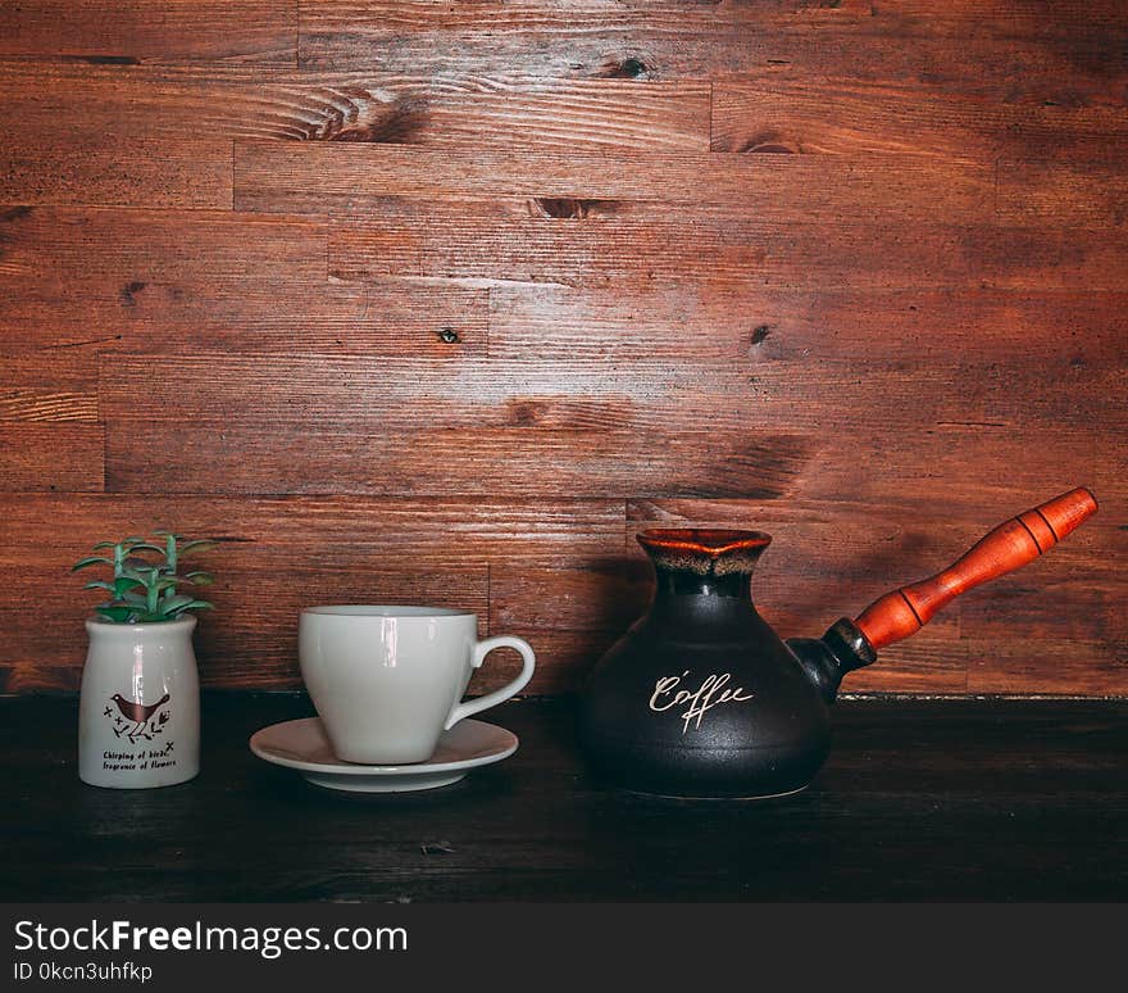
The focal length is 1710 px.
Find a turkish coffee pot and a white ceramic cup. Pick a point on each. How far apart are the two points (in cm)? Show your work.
Turkish coffee pot: pixel (753, 678), depth ≈ 90.5 cm
White ceramic cup: pixel (395, 678), depth ≈ 90.2 cm
Difference across the image ≈ 18.9 cm
Depth difference = 90.5 − 90.2 = 0.3 cm
Straight-line distance = √(difference across the image² + depth difference²) = √(18.9² + 0.3²) = 18.9 cm
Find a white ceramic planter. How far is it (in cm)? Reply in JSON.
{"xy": [139, 706], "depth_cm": 90.8}
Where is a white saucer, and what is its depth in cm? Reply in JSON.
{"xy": [381, 779], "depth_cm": 90.1}
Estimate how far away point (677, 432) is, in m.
1.174
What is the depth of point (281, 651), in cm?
116.4
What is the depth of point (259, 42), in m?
1.159
